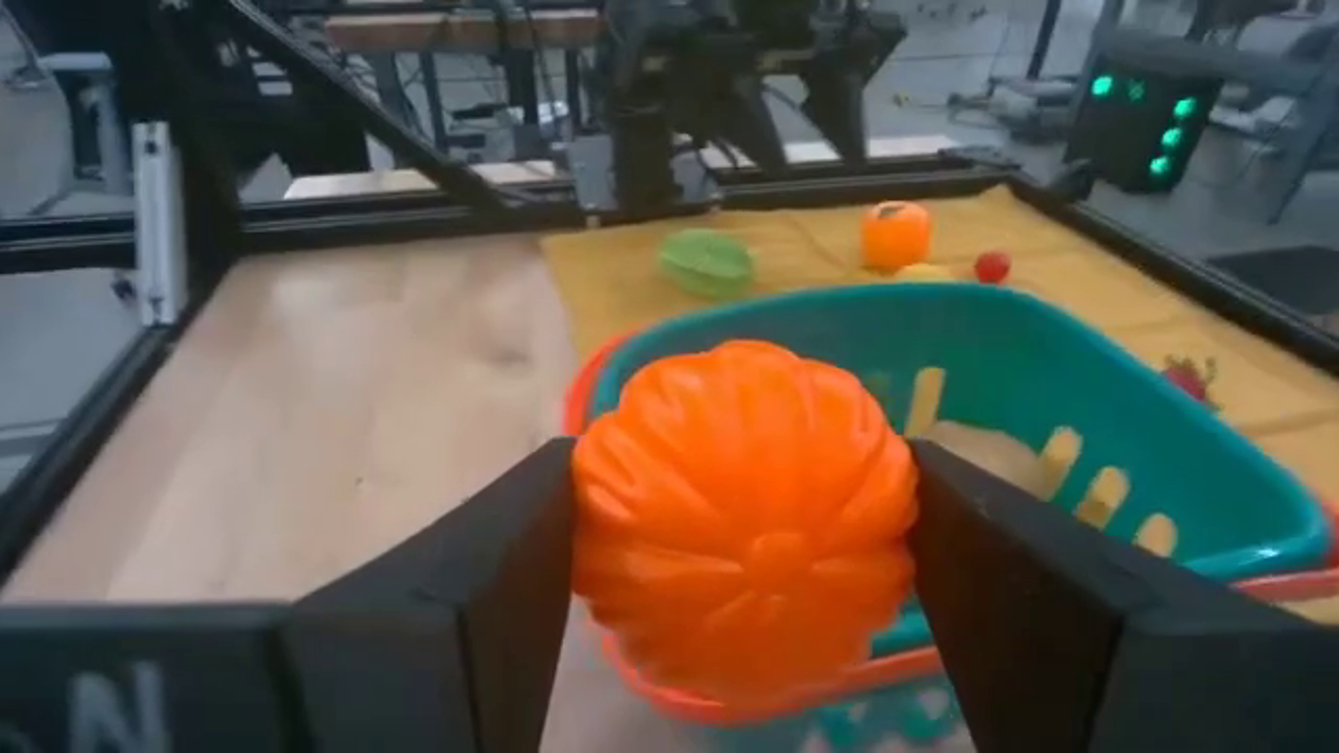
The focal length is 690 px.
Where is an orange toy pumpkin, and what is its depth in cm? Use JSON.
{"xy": [745, 471], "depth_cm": 8.5}
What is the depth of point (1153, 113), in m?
3.025
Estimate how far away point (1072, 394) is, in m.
0.303
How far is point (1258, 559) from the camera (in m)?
0.193
